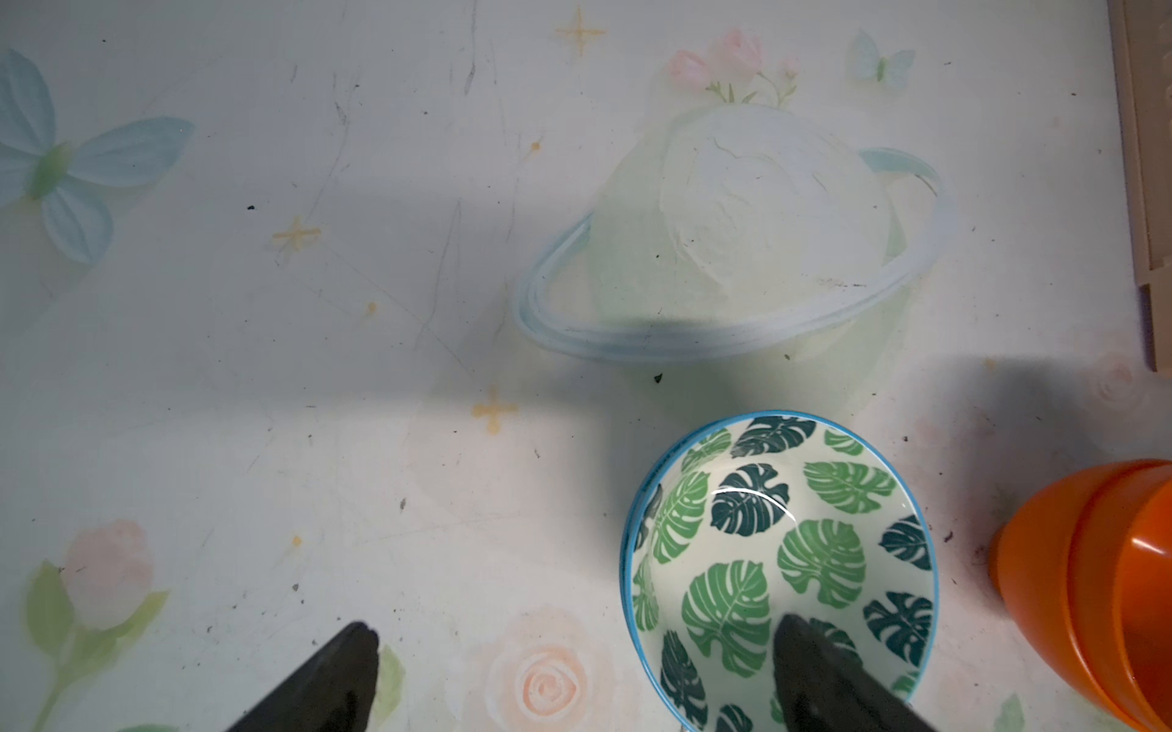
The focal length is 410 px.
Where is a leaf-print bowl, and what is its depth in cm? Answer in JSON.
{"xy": [775, 522], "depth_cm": 20.4}
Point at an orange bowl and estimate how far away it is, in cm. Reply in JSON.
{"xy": [1031, 542], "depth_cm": 20.0}
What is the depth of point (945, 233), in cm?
25.8
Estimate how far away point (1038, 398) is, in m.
0.252
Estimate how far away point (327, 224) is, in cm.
21.6
